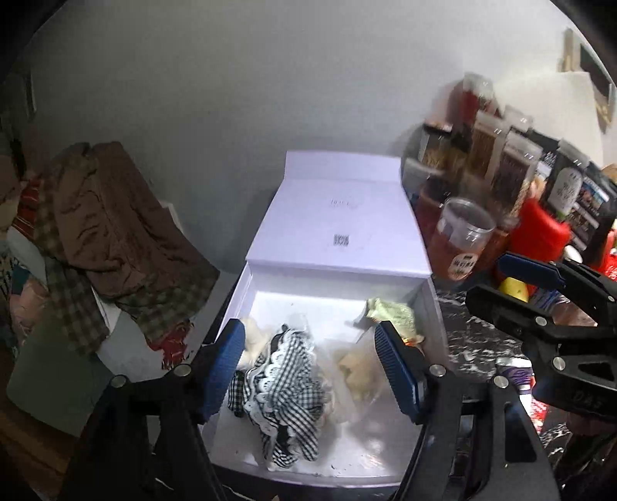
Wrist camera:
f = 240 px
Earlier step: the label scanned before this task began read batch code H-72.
Is the open white cardboard box at (231,308) at less than 160 mm from the camera?
no

Which lies at a shorter distance from the camera: the surface at (390,154) or the surface at (323,60)?
the surface at (323,60)

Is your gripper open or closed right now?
My gripper is open, with a wide gap between its two blue-padded fingers.

Work out how far the surface at (410,294) is from the camera's viewpoint. (in millimeters)
277 mm

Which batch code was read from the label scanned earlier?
Batch code H-72.

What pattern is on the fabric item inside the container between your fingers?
It has a black-and-white checked pattern.

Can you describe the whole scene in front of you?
An open white box with a raised lid sits on a dark marbled surface against a plain wall, holding a black-and-white cloth item and some plastic-wrapped things. To the right is a cluster of jars and containers, some with dark lids. To the left is a pile of fabric, including a brown cloth and a dark checked one.

